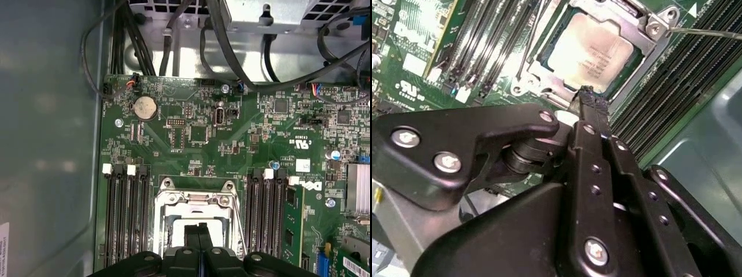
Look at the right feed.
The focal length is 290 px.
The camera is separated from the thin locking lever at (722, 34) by 13.1 cm.
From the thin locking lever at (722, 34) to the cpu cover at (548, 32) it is 9.5 cm.
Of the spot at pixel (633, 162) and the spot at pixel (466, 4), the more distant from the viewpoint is the spot at pixel (466, 4).
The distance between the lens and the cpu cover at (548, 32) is 17.7 cm.
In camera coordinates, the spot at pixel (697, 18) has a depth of 17.2 cm.
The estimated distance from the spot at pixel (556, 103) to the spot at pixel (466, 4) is 8.1 cm.
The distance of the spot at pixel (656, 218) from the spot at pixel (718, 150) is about 12.2 cm.
